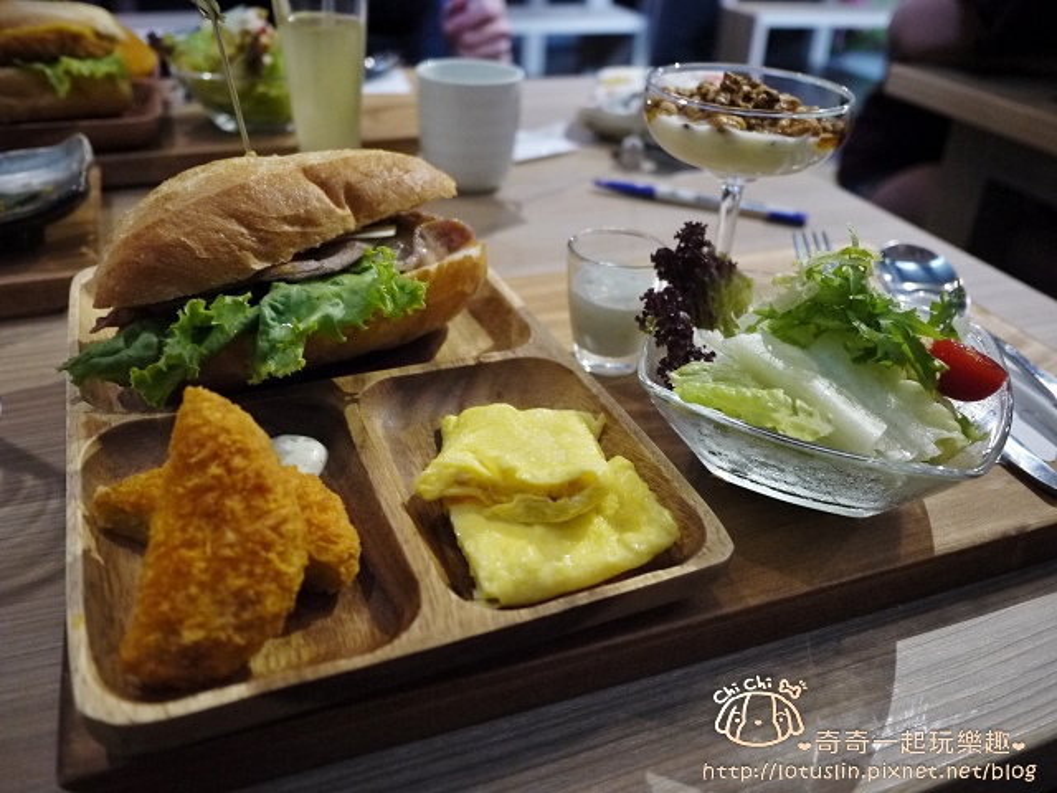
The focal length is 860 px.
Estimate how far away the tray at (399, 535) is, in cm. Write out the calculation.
Opposite edges: (72, 706), (730, 534)
True size ≈ 25.7 cm
Size in the image = √((730 - 72)² + (706 - 534)²) = 680 px
Distance from the camera = focal length · true size / size in the image = 860 · 25.7 / 680 = 32.5 cm
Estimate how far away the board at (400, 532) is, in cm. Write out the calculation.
Opposite edges: (71, 692), (720, 519)
True size ≈ 25.4 cm
Size in the image = √((720 - 71)² + (692 - 519)²) = 672 px
Distance from the camera = focal length · true size / size in the image = 860 · 25.4 / 672 = 32.5 cm
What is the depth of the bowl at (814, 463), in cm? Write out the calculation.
Opposite edges: (640, 381), (1010, 427)
True size ≈ 13.9 cm
Size in the image = √((1010 - 640)² + (427 - 381)²) = 373 px
Distance from the camera = focal length · true size / size in the image = 860 · 13.9 / 373 = 32.0 cm
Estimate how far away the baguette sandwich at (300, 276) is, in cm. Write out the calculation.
Opposite edges: (62, 365), (487, 265)
True size ≈ 17.8 cm
Size in the image = √((487 - 62)² + (365 - 265)²) = 437 px
Distance from the camera = focal length · true size / size in the image = 860 · 17.8 / 437 = 35.0 cm
